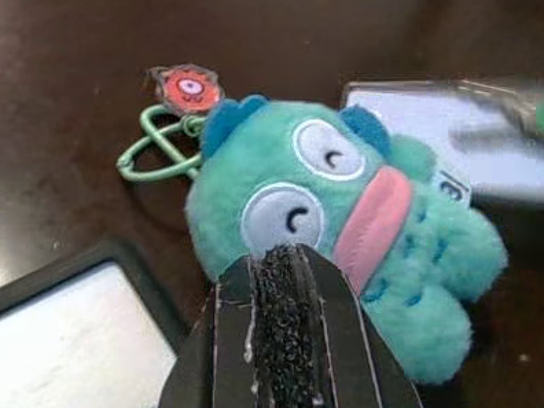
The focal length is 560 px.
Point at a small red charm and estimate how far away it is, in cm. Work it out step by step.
Position in the image: (188, 89)
Endpoints: (156, 93), (219, 86)
Size in the image = √((219 - 156)² + (93 - 86)²) = 63 px
Real size ≈ 2.6 cm
Depth = focal length × real size / size in the image = 560 × 2.6 / 63 = 23.1 cm
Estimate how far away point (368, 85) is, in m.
0.240
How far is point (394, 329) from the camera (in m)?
0.141
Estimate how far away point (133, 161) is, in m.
0.199
